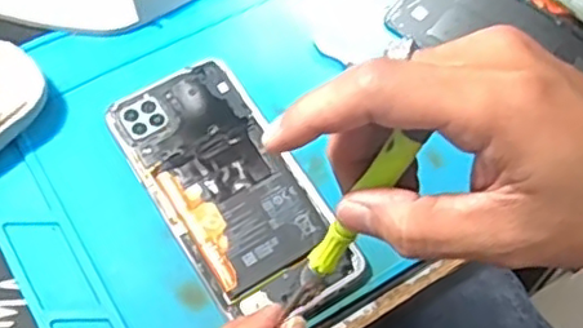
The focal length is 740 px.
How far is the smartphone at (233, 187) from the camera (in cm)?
39.1
